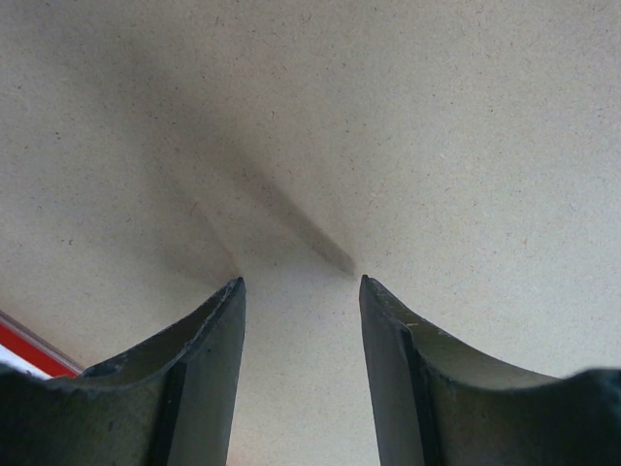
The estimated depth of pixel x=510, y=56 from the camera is 133 millimeters.
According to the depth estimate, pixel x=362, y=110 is 132 millimeters from the camera.
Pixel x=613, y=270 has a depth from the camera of 180 millimeters.
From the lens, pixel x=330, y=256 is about 153 millimeters away.
